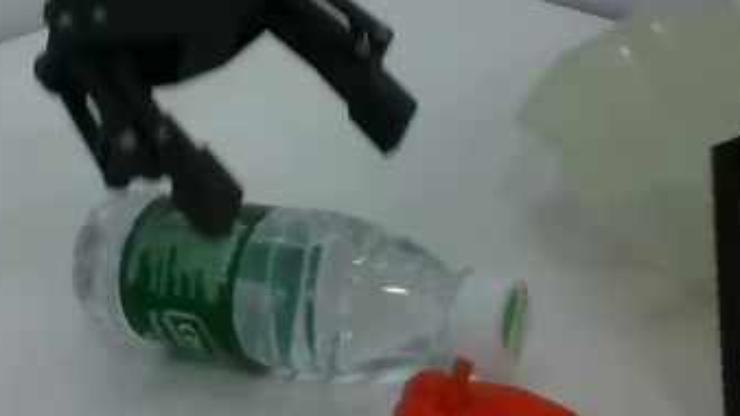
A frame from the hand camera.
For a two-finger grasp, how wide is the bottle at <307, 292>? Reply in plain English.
The bottle at <307, 292> measures 6.2 centimetres across.
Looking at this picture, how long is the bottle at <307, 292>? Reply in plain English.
Based on the photo, the length of the bottle at <307, 292> is estimated at 17.6 centimetres.
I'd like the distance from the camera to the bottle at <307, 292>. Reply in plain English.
In this image, the depth of the bottle at <307, 292> is roughly 47.0 centimetres.
